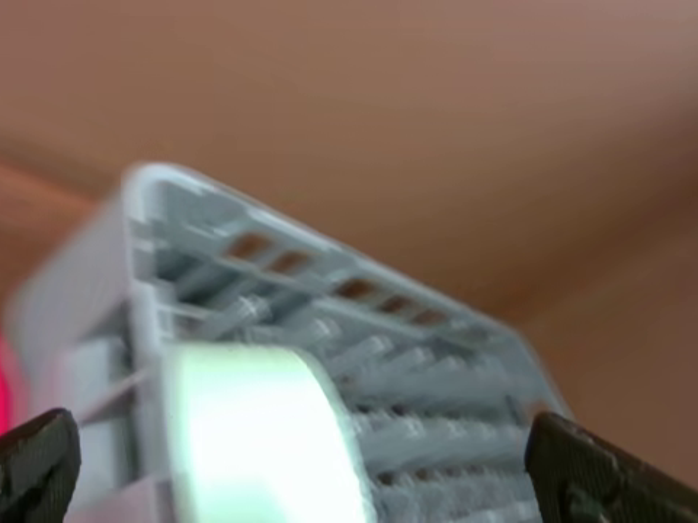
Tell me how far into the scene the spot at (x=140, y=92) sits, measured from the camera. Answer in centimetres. 25.2
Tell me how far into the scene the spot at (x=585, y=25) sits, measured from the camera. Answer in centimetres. 32.2
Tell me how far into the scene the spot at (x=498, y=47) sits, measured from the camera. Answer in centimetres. 31.0
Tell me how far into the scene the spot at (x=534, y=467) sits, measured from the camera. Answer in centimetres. 9.7
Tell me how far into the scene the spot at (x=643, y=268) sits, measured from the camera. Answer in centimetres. 64.8
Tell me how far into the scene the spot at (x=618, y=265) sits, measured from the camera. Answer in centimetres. 64.4
